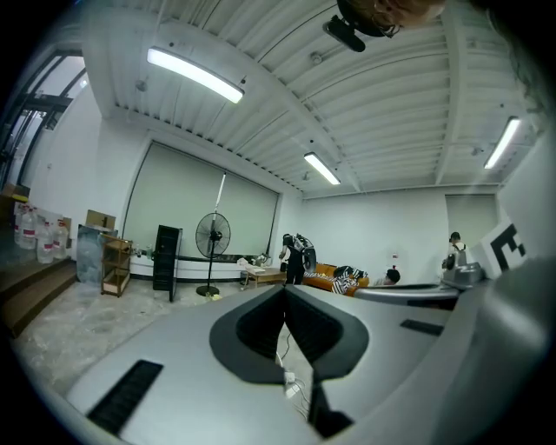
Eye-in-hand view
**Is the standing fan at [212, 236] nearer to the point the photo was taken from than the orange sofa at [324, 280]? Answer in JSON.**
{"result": true}

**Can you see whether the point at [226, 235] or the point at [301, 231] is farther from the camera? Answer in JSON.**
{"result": "point at [301, 231]"}

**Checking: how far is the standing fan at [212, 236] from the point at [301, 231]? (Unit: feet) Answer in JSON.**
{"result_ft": 9.3}

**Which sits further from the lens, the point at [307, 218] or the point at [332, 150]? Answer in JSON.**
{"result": "point at [307, 218]"}

